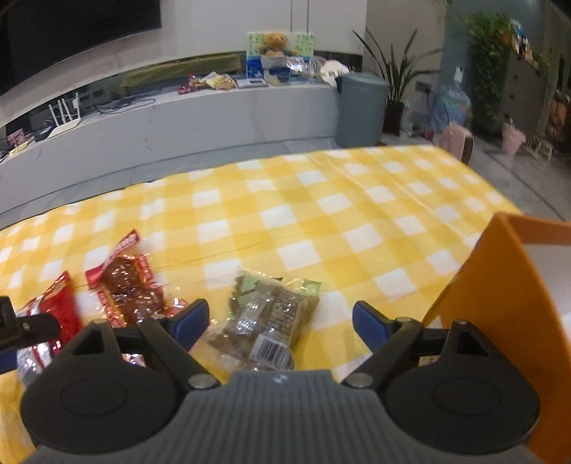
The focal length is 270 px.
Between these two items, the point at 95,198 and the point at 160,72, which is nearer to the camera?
the point at 95,198

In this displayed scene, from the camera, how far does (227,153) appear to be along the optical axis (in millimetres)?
1266

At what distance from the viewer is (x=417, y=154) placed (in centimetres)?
38.7

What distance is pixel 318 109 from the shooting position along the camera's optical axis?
1284mm

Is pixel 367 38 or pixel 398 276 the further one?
pixel 367 38

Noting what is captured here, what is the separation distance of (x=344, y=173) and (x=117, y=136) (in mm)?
1210

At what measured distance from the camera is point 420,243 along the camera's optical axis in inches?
9.25

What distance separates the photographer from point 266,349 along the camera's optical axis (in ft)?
0.453

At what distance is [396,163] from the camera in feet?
1.163

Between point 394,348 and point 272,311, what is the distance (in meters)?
0.093

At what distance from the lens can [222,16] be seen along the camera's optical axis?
99.7 centimetres

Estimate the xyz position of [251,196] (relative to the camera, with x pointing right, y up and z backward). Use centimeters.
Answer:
(-3.4, 4.8, -28.2)

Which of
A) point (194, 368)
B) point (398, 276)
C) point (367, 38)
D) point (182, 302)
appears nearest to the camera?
point (194, 368)

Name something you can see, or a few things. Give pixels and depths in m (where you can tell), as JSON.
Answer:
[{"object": "grey bin", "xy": [360, 107], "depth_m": 1.140}, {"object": "red packet", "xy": [61, 314], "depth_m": 0.144}, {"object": "orange box", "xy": [499, 303], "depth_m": 0.078}, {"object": "clear green-brown snack packet", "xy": [268, 318]}]

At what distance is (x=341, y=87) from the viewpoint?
1.171 m

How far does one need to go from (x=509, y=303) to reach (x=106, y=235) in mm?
315

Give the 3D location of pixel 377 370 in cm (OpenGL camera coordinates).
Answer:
(2.5, -3.3, -6.1)

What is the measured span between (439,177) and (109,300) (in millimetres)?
425
